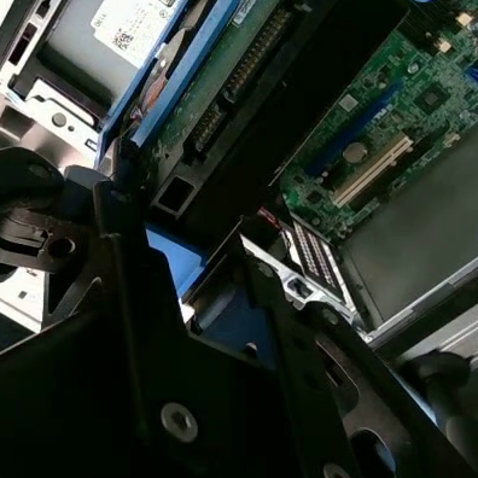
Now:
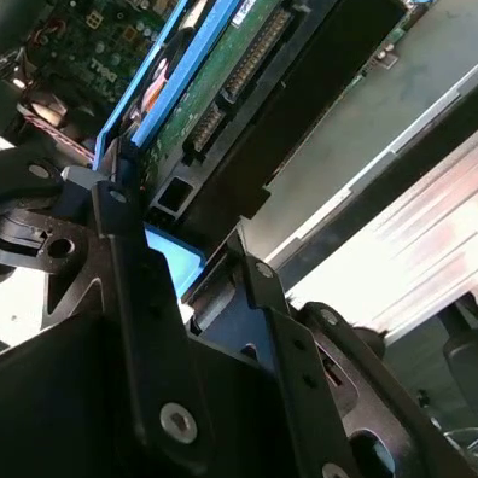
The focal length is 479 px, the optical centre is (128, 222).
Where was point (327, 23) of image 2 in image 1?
moved
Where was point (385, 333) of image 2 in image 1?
[471, 358]
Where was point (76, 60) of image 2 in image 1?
hidden
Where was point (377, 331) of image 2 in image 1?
[463, 356]
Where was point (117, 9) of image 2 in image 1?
hidden
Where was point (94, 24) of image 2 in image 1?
hidden
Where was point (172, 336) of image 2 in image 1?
on the gripper
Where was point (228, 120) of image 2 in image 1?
moved
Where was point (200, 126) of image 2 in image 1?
moved
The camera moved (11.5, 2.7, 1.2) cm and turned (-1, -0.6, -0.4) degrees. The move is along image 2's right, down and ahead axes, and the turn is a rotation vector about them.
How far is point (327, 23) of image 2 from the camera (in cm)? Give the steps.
Same point in image 1: it moved, so can't triangulate
Depth: about 10.6 cm
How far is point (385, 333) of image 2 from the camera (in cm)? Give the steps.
Same point in image 1: (471, 358)
Lens distortion: too large to triangulate
Depth: about 55.0 cm
